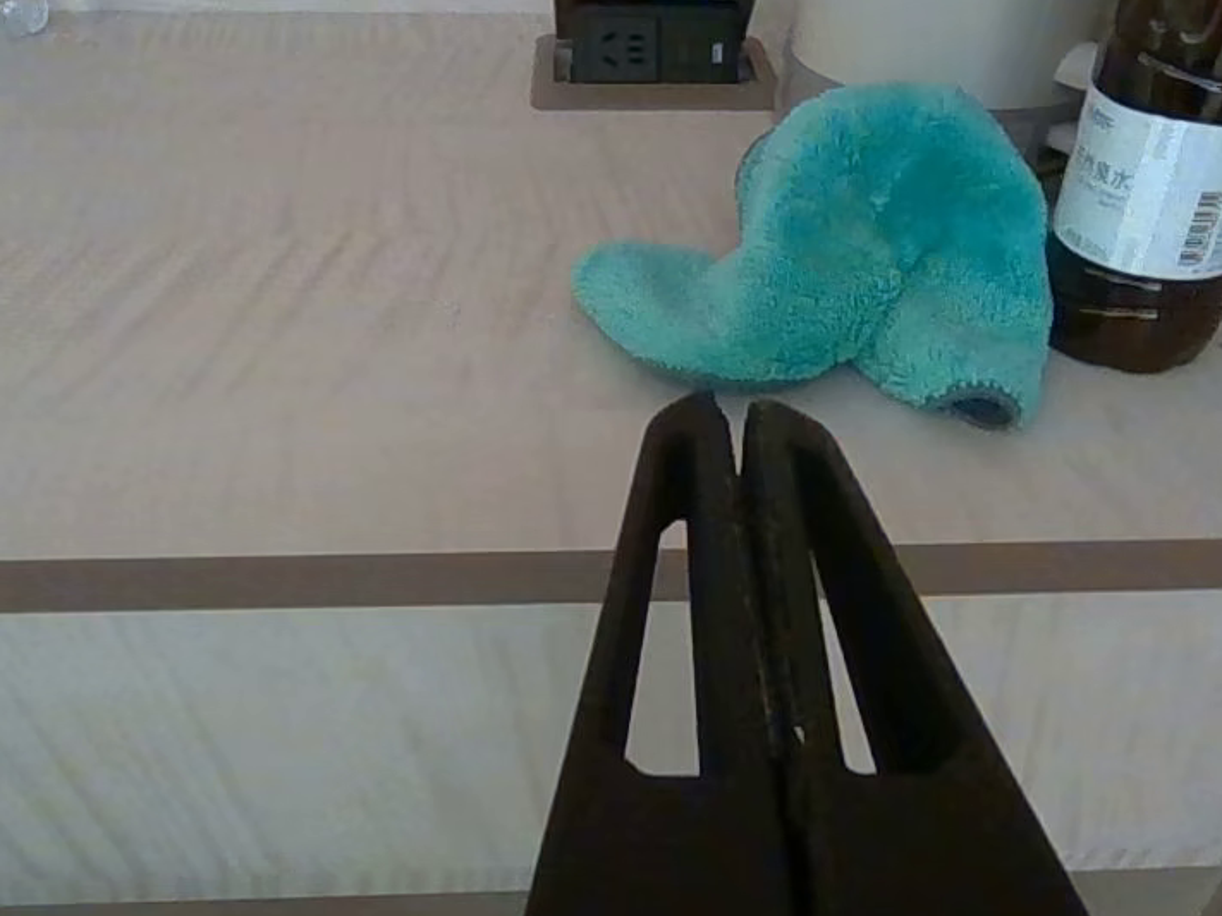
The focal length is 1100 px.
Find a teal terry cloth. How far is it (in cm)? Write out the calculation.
Position in the image: (885, 277)
Edge pixels: (801, 380), (843, 89)
Size in pixels = sqrt((843 - 801)**2 + (380 - 89)**2) = 294 px
True size ~ 10.2 cm
Depth = focal length * true size / size in pixels = 1100 * 10.2 / 294 = 38.2 cm
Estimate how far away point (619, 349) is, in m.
0.40
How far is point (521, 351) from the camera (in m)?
0.40
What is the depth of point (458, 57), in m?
0.65
